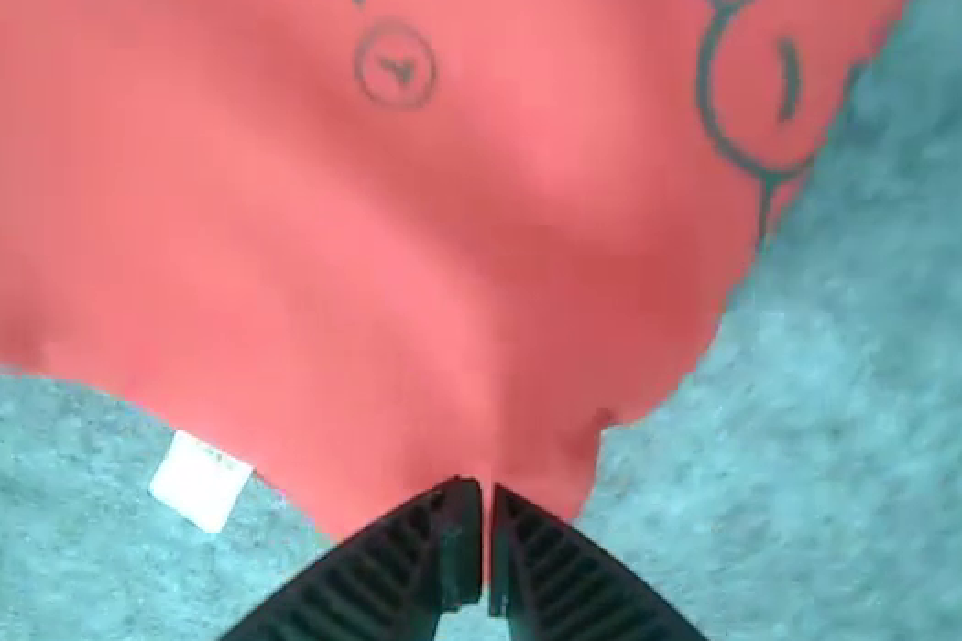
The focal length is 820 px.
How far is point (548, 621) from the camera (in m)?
0.101
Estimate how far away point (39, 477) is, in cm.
19.2
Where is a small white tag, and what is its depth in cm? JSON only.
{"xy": [202, 478], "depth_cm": 19.0}
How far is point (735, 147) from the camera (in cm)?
13.7
